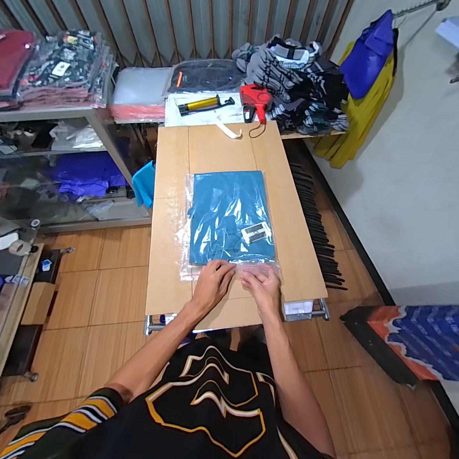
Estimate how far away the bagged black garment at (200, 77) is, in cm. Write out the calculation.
Edges: (169, 78), (244, 75)
Physical span ≈ 37.2 cm
Apparent span = √((244 − 169)² + (78 − 75)²) = 75 px
Focal length ≈ 200 px
Depth = focal length × physical span ÷ apparent span = 200 × 37.2 ÷ 75 = 99.2 cm
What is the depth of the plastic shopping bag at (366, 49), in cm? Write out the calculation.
Edges: (393, 13), (346, 86)
Physical span ≈ 47.7 cm
Apparent span = √((393 − 346)² + (86 − 13)²) = 87 px
Depth = focal length × physical span ÷ apparent span = 200 × 47.7 ÷ 87 = 109.7 cm
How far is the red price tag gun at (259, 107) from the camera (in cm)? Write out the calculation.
Edges: (245, 84), (257, 137)
Physical span ≈ 23.5 cm
Apparent span = √((257 − 245)² + (137 − 84)²) = 54 px
Depth = focal length × physical span ÷ apparent span = 200 × 23.5 ÷ 54 = 87.0 cm
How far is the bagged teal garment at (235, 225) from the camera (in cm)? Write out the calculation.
Edges: (194, 174), (194, 280)
Physical span ≈ 34.9 cm
Apparent span = 280 − 174 = 106 px
Depth = focal length × physical span ÷ apparent span = 200 × 34.9 ÷ 106 = 65.8 cm
